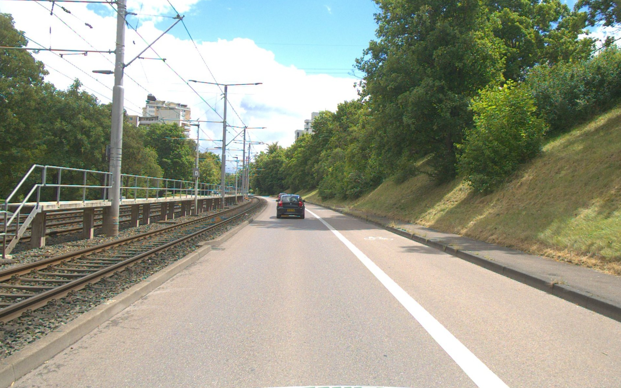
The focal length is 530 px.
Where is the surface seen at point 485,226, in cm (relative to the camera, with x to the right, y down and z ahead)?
(566, 99, 1696)

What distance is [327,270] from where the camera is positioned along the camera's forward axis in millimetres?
10747

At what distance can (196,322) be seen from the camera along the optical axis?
20.9 ft

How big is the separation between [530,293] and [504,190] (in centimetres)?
1229

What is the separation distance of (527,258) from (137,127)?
5468 cm

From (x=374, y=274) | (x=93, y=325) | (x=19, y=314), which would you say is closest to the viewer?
(x=93, y=325)

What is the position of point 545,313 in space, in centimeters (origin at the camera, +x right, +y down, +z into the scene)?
(307, 149, 690)

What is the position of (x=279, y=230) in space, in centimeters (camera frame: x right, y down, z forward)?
(-127, 144, 2172)

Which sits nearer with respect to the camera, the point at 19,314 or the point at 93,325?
the point at 93,325

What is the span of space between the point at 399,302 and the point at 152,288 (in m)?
3.74

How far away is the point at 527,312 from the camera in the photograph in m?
6.92

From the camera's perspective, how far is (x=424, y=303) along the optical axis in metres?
7.42

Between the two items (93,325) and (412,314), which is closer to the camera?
(93,325)

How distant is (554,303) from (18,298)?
7.82 m

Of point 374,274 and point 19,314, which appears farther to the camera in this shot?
point 374,274

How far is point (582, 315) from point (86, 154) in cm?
4592

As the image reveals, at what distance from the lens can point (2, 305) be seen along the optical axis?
7.21 m

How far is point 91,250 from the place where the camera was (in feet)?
41.3

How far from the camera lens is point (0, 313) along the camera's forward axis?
22.8 feet

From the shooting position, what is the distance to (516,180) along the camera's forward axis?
19.8 metres

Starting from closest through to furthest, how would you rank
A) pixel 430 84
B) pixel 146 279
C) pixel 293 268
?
pixel 146 279 < pixel 293 268 < pixel 430 84

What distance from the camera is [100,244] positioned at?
15.1 meters

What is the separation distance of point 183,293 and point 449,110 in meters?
21.7
